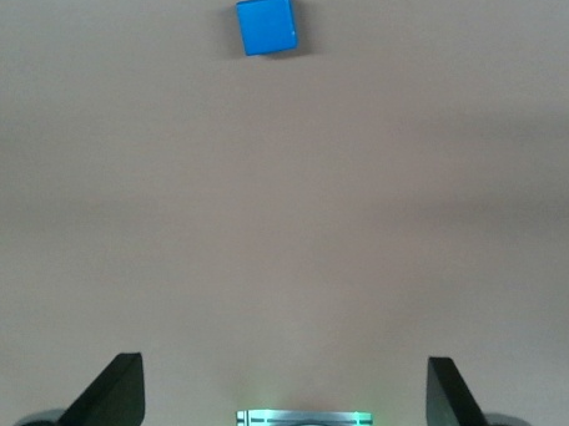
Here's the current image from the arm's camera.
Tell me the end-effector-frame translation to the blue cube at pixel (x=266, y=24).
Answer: 39 mm left, 184 mm up, 314 mm forward
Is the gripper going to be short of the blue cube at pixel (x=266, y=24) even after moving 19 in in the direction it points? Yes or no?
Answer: No
